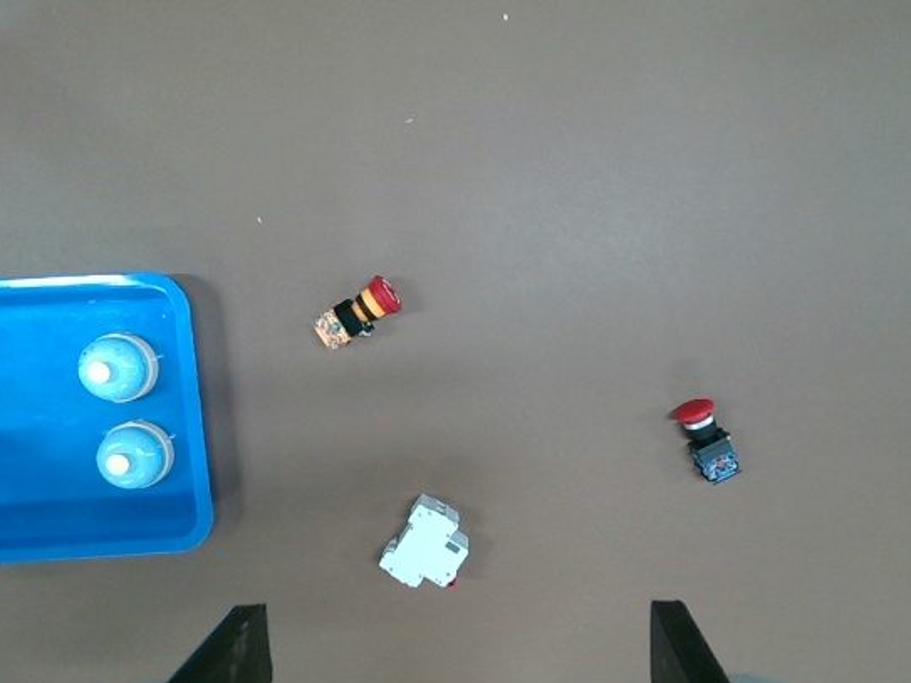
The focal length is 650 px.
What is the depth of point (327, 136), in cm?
59.8
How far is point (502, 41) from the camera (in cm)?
59.2
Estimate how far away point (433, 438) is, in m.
0.641
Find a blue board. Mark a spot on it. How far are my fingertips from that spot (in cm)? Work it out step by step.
Where the fingertips would meet: at (459, 615), depth ≈ 16.4 cm
Blue board: at (37, 502), depth ≈ 62.9 cm
Forward = object depth - fingertip depth = 62.9 - 16.4 = 46.5 cm
Right of the fingertips ≈ -44.3 cm
Down from the fingertips ≈ 6.1 cm
Total distance = sqrt(forward^2 + right^2 + down^2) = sqrt(46.5^2 + (-44.3)^2 + 6.1^2) = 64.5 cm
